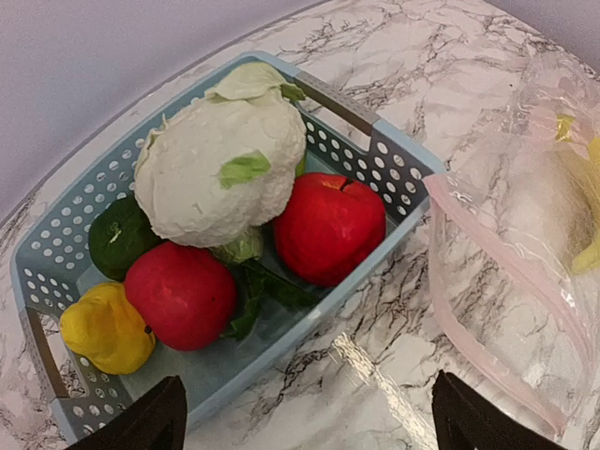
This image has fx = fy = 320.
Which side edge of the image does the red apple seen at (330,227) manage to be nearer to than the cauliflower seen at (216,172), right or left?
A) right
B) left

A

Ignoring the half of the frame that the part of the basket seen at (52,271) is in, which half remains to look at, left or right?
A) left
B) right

B

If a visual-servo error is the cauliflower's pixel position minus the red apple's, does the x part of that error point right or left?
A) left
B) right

A

